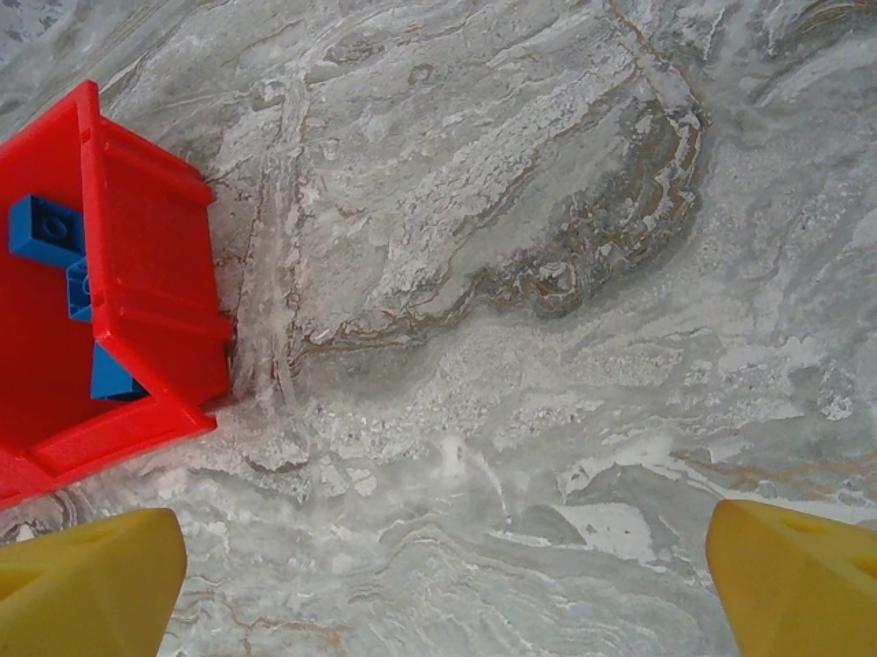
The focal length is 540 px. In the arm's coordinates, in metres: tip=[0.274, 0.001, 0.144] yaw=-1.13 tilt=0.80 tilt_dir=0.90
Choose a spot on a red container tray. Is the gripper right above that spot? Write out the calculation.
Red container tray: at (141, 199)
Going straight down, the gripper lands at: (585, 495)
Error right in the image ≈ -0.197 m
Error up in the image ≈ 0.145 m
Image right, in the arm's axes = (cos(yaw), sin(yaw)) = (cos(-1.13), sin(-1.13)) = (0.427, -0.904)
Image up, in the arm's axes = (-sin(yaw), cos(yaw)) = (0.904, 0.427)
Move = error right × image right + error up × image up = -0.197 × (0.427, -0.904) + 0.145 × (0.904, 0.427) = (0.047, 0.240) m
New position = tip + move = (0.274, 0.001) + (0.047, 0.240) = (0.321, 0.241) m
Length of the move = √(0.047² + 0.240²) = 0.245 m
Lined up (within 0.02 m)? 0.245 ≥ 0.02, so no
